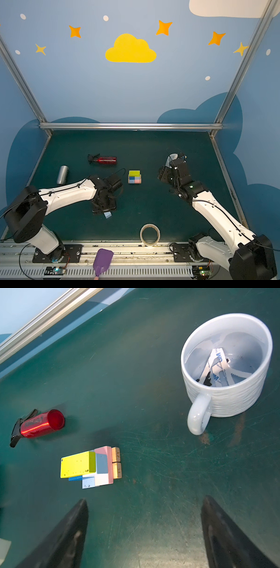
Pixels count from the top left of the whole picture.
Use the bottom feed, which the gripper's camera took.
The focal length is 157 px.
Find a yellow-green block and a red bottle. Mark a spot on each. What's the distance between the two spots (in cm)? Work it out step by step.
Yellow-green block: pixel (78, 463), depth ≈ 24.0 cm
Red bottle: pixel (41, 426), depth ≈ 35.9 cm
Gap across the image ≈ 14.0 cm
Depth gap = 35.9 - 24.0 = 11.9 cm
Straight-line distance = √(gap across the image² + depth gap²) = √(14.0² + 11.9²) = 18.4 cm
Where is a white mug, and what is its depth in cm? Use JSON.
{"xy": [228, 367], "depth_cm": 23.9}
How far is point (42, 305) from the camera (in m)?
0.425
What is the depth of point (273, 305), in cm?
24.6
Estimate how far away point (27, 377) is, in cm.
54.0
